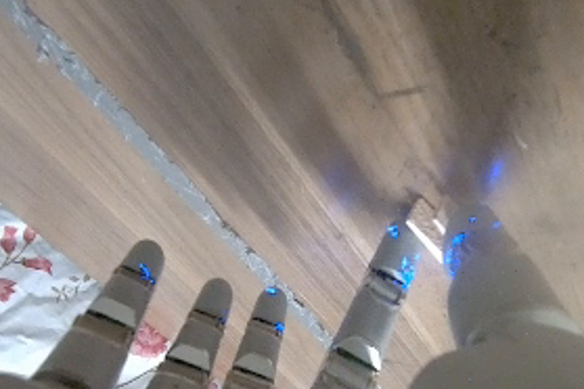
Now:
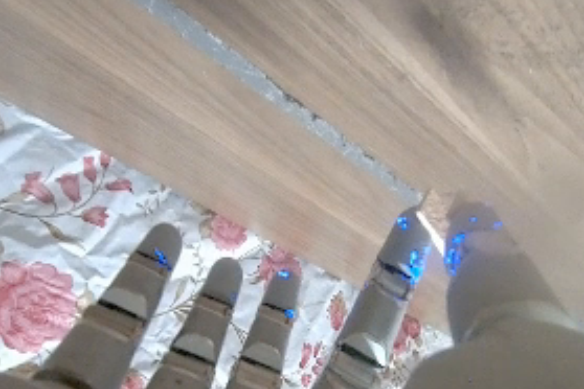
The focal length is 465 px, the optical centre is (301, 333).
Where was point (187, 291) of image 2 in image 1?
out of view
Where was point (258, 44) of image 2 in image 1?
[201, 167]
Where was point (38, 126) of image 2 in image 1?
out of view
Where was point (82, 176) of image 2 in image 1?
out of view
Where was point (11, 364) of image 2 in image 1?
out of view
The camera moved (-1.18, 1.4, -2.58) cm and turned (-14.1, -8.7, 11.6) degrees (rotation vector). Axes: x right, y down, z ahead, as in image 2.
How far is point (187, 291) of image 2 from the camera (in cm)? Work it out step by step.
Same point in image 1: out of view, so can't triangulate
Depth ≈ 50.7 cm
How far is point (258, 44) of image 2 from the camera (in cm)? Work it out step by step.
Same point in image 1: (201, 167)
Lens distortion: small, but non-square pixels can throw off triangulation
Depth ≈ 21.0 cm
